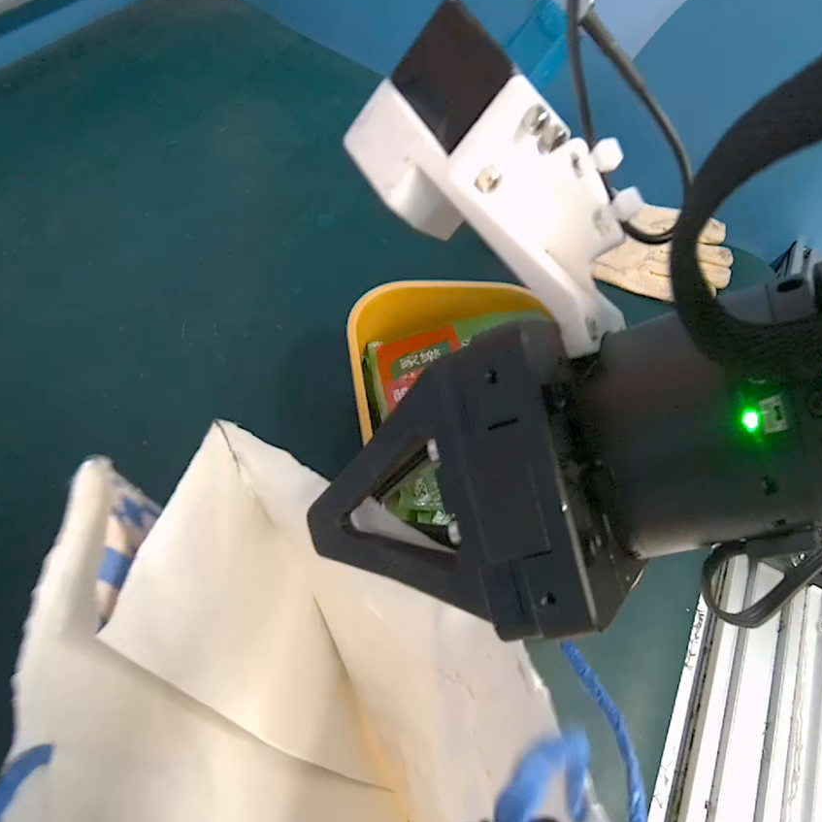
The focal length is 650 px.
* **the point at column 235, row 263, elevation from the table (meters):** 0.000
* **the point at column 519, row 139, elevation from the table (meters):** 0.287
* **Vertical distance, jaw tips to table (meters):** 0.274
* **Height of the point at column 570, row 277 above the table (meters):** 0.264
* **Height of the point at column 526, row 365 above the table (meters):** 0.261
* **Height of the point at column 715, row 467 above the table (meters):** 0.262
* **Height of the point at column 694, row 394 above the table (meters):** 0.269
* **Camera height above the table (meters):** 0.378
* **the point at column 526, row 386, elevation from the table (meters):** 0.258
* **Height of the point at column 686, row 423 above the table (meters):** 0.265
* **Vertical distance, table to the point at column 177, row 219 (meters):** 0.000
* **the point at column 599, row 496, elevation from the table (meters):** 0.241
